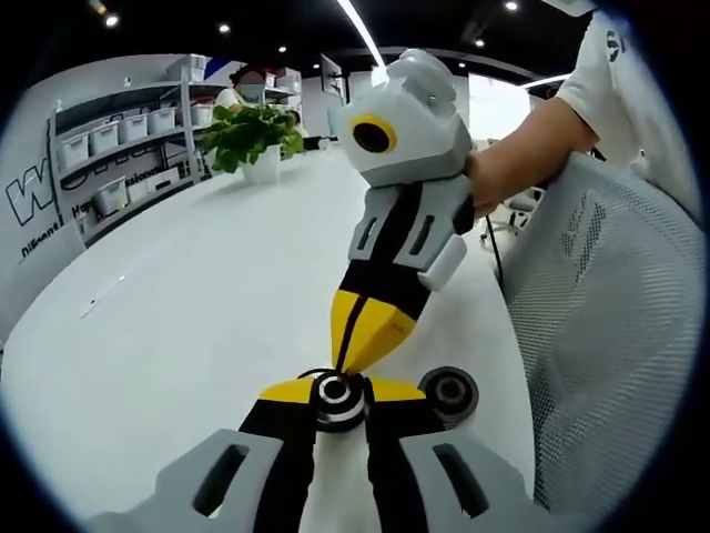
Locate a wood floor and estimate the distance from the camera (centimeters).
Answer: not found
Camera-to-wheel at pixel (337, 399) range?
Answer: 11.4 cm
